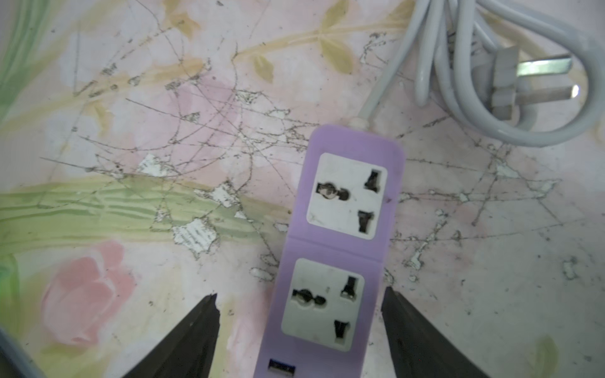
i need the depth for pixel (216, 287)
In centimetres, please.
13.4 cm
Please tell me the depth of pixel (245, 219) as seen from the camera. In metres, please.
0.137 m
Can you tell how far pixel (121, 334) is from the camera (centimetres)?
13.4 cm
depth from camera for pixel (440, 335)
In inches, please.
2.6 in
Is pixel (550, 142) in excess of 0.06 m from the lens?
yes
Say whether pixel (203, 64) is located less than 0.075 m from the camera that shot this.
no
